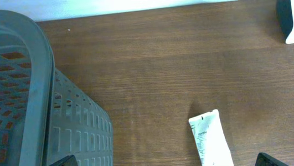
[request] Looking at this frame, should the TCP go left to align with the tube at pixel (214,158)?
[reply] No.
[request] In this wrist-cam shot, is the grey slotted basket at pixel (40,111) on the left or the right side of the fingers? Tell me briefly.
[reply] Should be left.
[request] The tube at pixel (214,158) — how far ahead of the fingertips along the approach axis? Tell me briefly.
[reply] Roughly 8 inches ahead of the tips.
